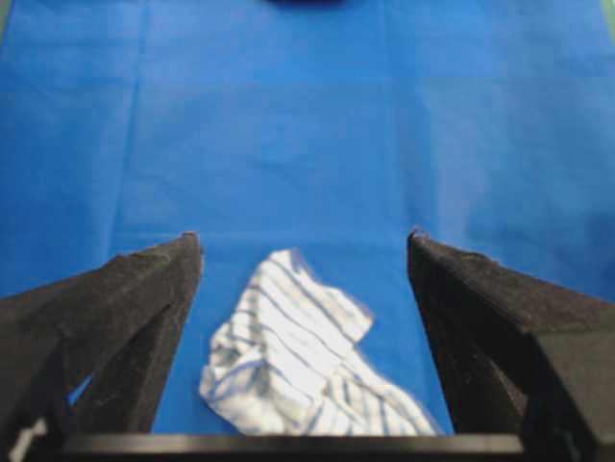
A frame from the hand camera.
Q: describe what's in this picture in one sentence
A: Two dark gripper jaws are open over a crumpled white striped cloth lying on a creased blue covering.
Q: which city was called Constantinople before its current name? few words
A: Istanbul, in Turkey
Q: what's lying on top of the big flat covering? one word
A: Cloth
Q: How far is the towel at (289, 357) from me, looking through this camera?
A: Roughly 49.8 centimeters.
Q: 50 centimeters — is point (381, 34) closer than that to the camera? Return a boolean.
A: False
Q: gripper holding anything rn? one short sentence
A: No, the jaws are open and don't appear to be holding anything.
